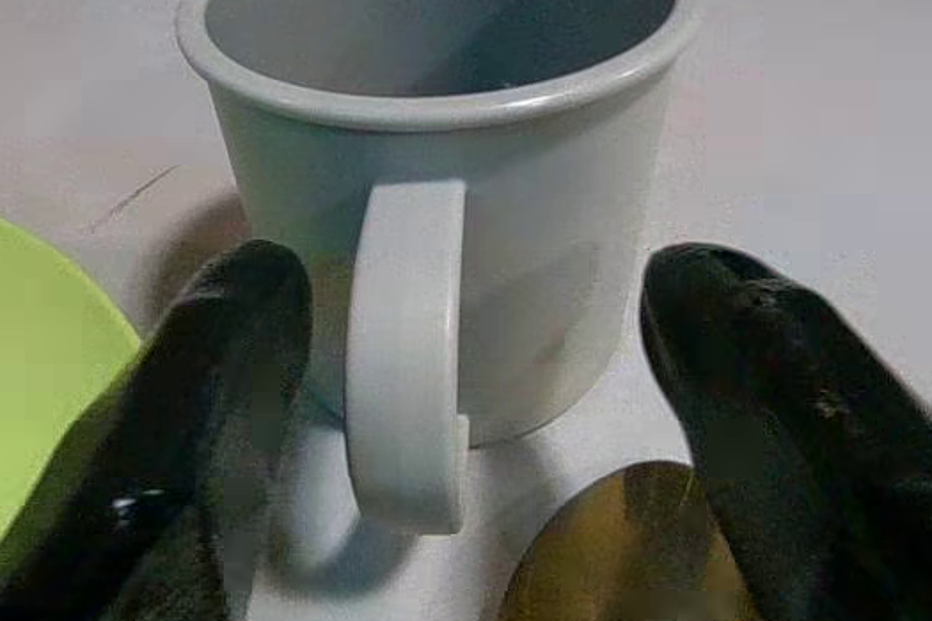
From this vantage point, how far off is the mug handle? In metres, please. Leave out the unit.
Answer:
0.082
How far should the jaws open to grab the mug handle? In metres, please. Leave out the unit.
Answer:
0.012
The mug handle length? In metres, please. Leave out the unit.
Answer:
0.044
